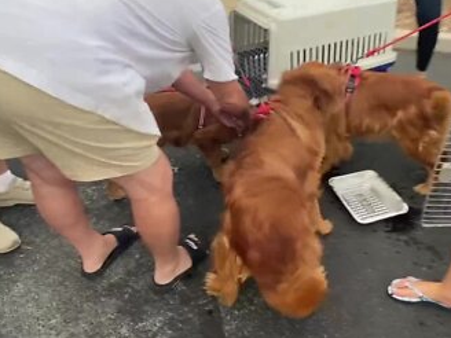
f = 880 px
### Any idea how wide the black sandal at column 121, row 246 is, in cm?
10.1 cm

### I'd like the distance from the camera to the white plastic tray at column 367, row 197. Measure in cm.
353.8 cm

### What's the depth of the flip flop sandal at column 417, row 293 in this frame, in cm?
302.8 cm

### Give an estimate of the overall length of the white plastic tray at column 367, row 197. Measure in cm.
33.1 cm

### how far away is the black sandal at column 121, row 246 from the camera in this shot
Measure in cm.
324.2 cm

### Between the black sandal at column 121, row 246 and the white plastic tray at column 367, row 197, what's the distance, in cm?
100.4 cm

